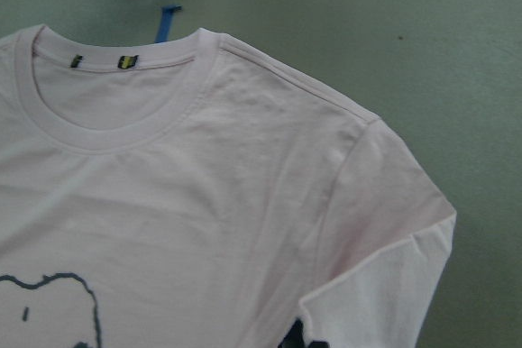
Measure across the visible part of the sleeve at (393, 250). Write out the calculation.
Actual size ≈ 7.5 cm
Edges: (321, 226), (443, 268)
Size in pixels = √((443 − 321)² + (268 − 226)²) = 129 px
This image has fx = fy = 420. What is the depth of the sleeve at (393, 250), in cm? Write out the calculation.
Distance from the camera = focal length × actual size ÷ size in pixels = 420 × 7.5 ÷ 129 = 24.4 cm
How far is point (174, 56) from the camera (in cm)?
33.0
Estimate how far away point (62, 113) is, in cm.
33.3
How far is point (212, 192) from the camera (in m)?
0.283
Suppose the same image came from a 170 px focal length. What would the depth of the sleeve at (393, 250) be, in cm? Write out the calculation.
Distance from the camera = focal length × actual size ÷ size in pixels = 170 × 7.5 ÷ 129 = 9.9 cm
